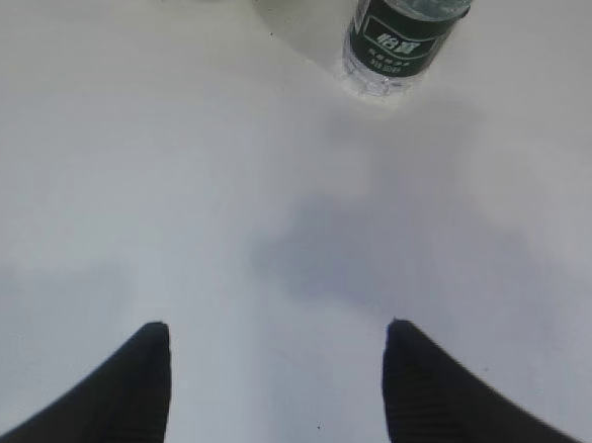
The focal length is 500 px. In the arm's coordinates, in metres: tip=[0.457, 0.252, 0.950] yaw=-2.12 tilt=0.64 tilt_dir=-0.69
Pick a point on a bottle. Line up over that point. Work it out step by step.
Bottle: pixel (395, 37)
Going straight down, the gripper lands at: (241, 361)
Offset right in the picture: about 0.081 m
Offset up in the picture: about 0.178 m
Picture right, in the arm's axes = (cos(yaw), sin(yaw)) = (cos(-2.12), sin(-2.12)) = (-0.522, -0.853)
Picture up, in the arm's axes = (-sin(yaw), cos(yaw)) = (0.853, -0.522)
Move = offset right * picture right + offset up * picture up = 0.081 * (-0.522, -0.853) + 0.178 * (0.853, -0.522) = (0.110, -0.162) m
Goal = tip + move = (0.457, 0.252) + (0.110, -0.162) = (0.567, 0.090) m
Distance to move = sqrt(0.110^2 + (-0.162)^2) = 0.196 m
Lined up to begin with (within 0.02 m)? 0.196 >= 0.02, so no
